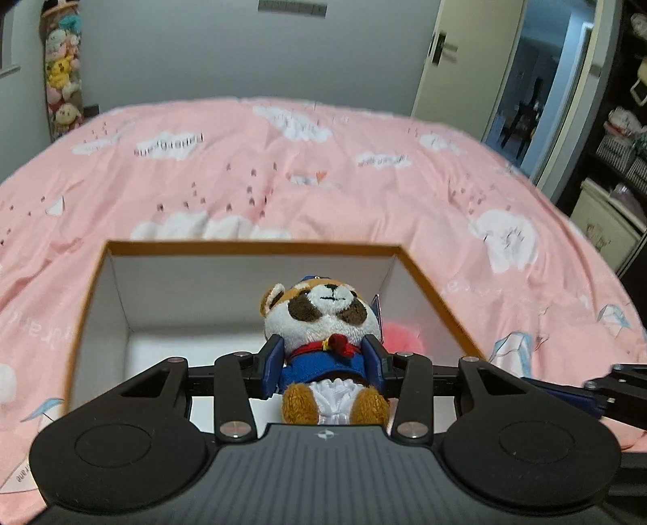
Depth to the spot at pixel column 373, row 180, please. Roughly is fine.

It's about 0.62 m away.

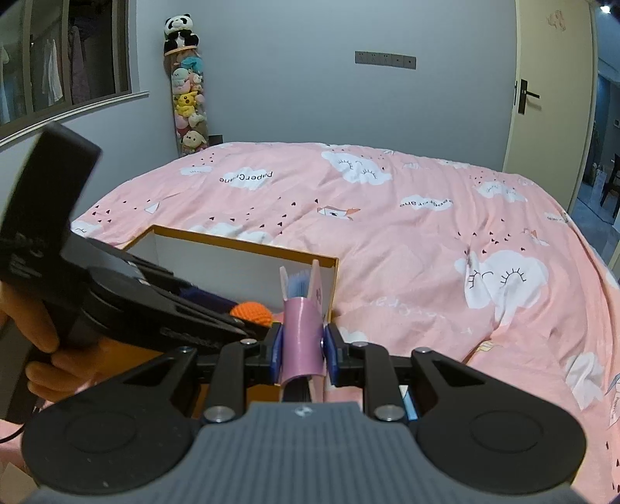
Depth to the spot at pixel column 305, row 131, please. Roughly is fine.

It's about 2.08 m away.

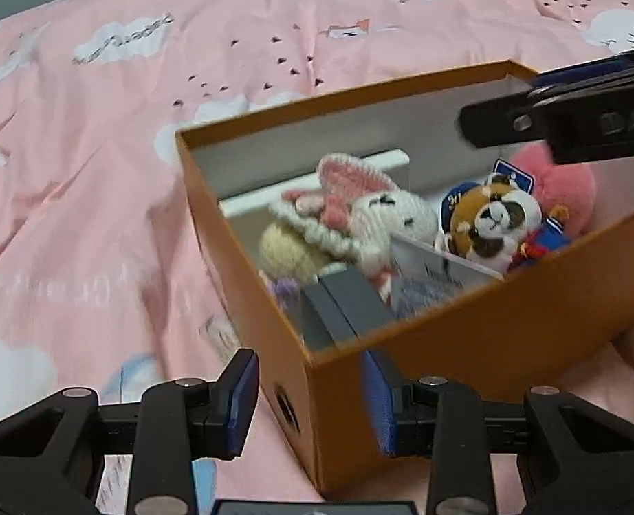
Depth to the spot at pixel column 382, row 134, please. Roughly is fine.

It's about 0.39 m away.

